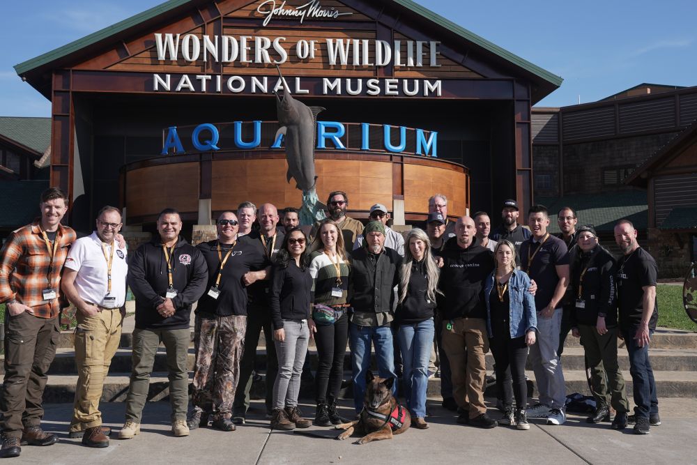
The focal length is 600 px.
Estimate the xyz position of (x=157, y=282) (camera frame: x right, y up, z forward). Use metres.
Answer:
(-1.81, -0.47, 5.64)

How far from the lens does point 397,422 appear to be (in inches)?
219

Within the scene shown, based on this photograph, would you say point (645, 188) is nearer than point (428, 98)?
No

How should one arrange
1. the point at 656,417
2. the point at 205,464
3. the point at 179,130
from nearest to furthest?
the point at 205,464
the point at 656,417
the point at 179,130

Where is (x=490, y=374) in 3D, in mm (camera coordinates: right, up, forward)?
(1783, -1788, 7488)

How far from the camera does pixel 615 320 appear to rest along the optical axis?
621cm

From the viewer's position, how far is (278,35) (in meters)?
21.7

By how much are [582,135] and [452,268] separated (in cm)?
2622

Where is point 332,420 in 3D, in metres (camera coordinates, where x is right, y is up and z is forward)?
(-0.16, -1.89, 5.97)

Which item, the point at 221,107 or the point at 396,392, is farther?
the point at 221,107

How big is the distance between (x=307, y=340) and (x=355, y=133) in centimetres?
1468

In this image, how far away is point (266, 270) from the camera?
6.18 m

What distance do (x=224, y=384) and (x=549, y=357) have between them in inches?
132

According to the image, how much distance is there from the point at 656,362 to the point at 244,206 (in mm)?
5763

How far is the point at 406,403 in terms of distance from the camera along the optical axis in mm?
6555

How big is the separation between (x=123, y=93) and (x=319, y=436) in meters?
18.9

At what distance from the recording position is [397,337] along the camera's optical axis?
20.2 ft

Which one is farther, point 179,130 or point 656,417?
point 179,130

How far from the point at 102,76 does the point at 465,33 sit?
13.1m

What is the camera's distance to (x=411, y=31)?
22.0 meters

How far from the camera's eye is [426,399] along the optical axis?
23.3 ft

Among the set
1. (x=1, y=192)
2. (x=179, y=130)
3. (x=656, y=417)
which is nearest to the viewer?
(x=656, y=417)

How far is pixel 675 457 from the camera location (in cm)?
500
